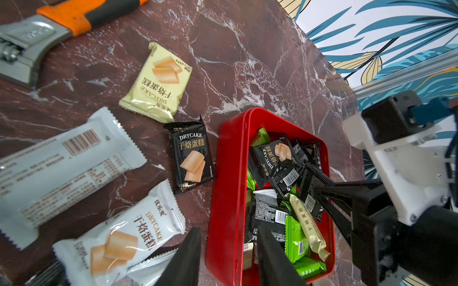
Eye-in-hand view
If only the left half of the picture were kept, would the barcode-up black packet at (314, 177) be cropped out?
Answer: yes
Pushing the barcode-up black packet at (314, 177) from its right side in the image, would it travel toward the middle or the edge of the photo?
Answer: the middle
